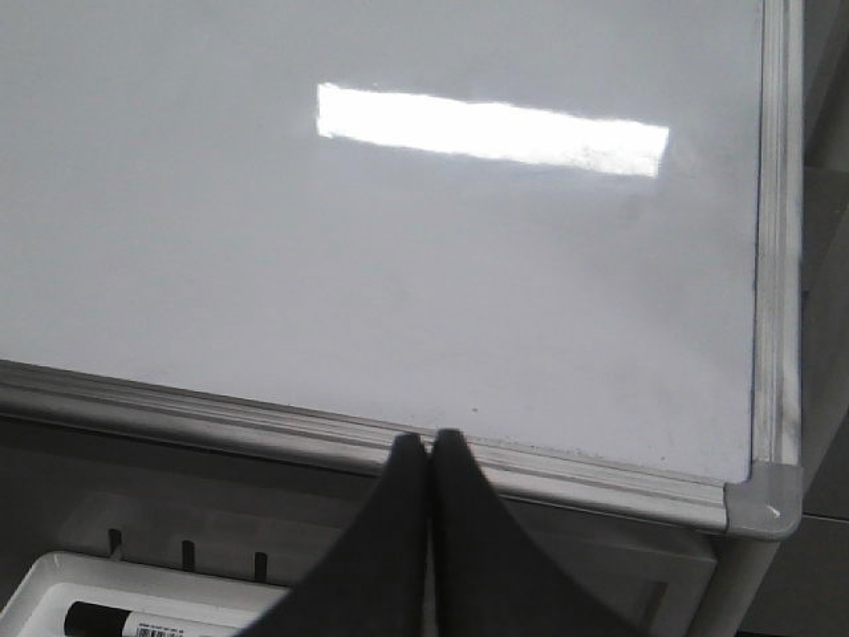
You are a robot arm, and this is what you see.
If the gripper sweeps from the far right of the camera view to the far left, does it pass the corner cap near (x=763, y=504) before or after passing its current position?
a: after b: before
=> b: before
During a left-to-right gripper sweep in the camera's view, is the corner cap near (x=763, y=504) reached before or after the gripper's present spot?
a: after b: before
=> a: after
